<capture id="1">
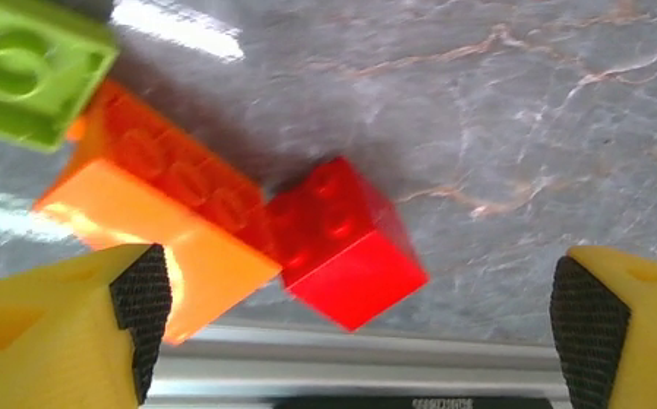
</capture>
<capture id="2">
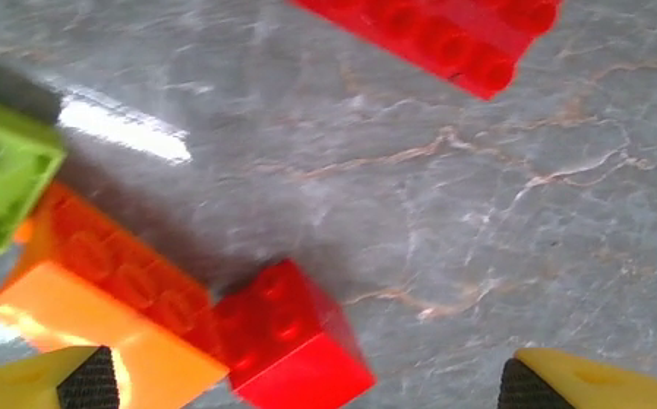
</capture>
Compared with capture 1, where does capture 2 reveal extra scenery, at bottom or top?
top
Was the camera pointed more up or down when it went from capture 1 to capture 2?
up
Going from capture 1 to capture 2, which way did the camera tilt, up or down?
up
